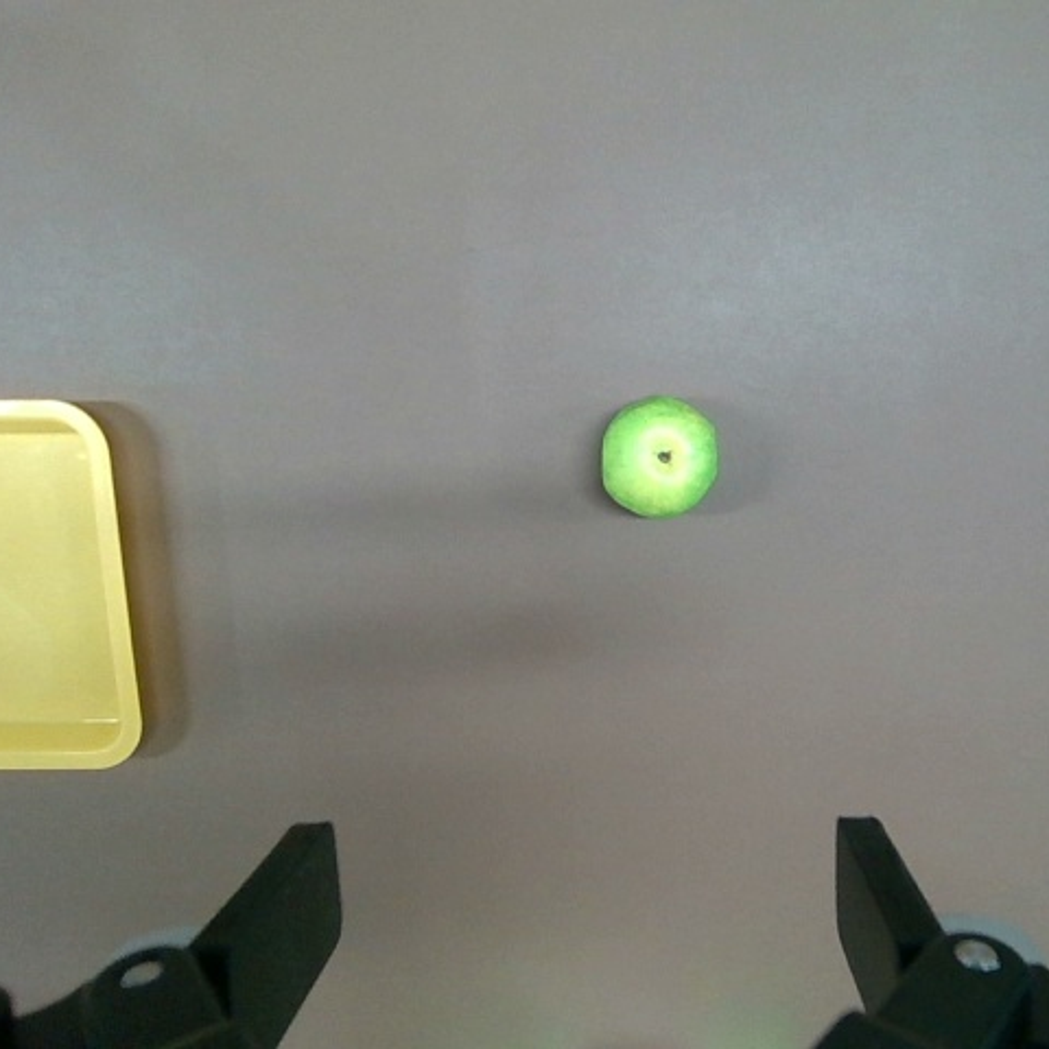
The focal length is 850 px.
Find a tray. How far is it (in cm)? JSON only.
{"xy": [27, 580], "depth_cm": 60.8}
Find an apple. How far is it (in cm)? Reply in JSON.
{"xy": [661, 460], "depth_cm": 52.4}
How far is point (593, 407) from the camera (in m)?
0.582
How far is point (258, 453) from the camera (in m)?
0.591
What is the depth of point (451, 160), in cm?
55.3
